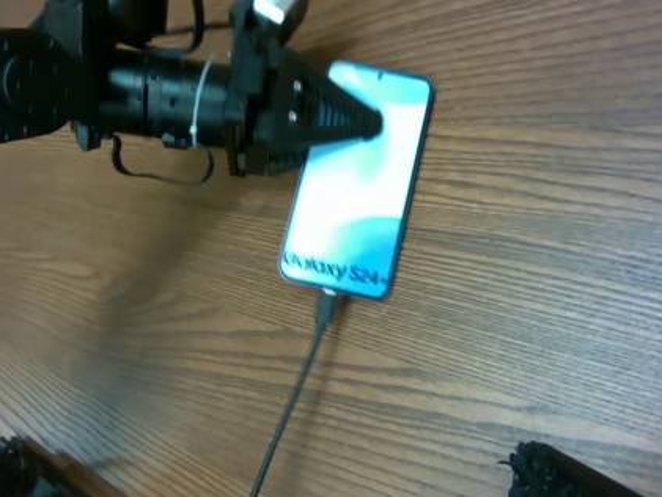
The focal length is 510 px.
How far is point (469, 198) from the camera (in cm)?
33.0
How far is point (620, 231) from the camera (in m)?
0.28
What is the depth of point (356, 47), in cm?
40.7
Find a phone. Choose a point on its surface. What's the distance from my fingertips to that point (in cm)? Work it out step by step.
Where the fingertips would meet: at (269, 468), depth ≈ 9.5 cm
Phone: at (357, 178), depth ≈ 35.4 cm
Forward = object depth − fingertip depth = 35.4 − 9.5 = 25.9 cm
Right of the fingertips ≈ 6.0 cm
Down from the fingertips ≈ -10.6 cm
Straight-line distance = √(forward² + right² + down²) = √(25.9² + 6.0² + (-10.6)²) = 28.6 cm
